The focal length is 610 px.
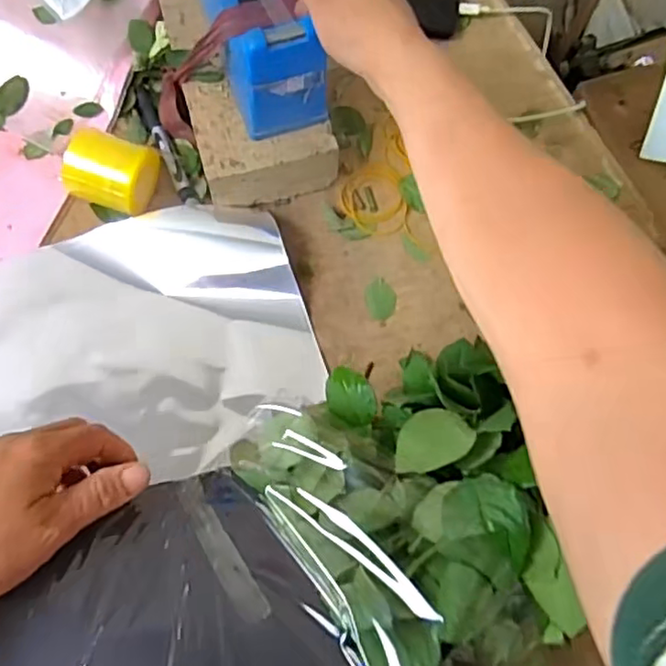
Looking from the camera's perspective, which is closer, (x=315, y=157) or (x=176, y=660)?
(x=176, y=660)

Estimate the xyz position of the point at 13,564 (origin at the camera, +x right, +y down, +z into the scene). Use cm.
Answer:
(-14.4, 10.4, 27.7)

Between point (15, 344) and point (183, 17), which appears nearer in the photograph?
point (15, 344)

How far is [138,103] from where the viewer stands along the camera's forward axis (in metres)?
0.55

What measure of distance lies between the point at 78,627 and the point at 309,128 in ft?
1.25

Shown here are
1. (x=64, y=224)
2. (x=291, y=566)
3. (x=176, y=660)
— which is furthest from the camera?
(x=64, y=224)

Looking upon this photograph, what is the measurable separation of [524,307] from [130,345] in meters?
0.33

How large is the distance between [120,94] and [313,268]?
24.9 centimetres

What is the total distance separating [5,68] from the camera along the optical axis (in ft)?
1.74

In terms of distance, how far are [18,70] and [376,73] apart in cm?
39.0

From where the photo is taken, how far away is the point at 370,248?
20.78 inches

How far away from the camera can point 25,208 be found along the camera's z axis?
0.51m

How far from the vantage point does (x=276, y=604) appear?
1.041ft

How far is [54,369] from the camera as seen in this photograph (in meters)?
0.47

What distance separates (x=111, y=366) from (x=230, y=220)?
15.9 centimetres

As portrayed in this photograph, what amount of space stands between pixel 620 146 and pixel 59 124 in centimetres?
93.4

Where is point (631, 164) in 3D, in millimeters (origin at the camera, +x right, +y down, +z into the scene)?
(503, -289, 1070)

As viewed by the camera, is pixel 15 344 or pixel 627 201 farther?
pixel 627 201

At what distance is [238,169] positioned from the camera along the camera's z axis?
481mm

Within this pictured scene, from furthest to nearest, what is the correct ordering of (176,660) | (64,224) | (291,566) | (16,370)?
(64,224) > (16,370) > (291,566) > (176,660)

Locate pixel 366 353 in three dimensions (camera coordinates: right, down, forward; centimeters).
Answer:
(2.6, 1.4, 49.5)

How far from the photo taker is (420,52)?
12.55 inches

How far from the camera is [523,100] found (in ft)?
1.90
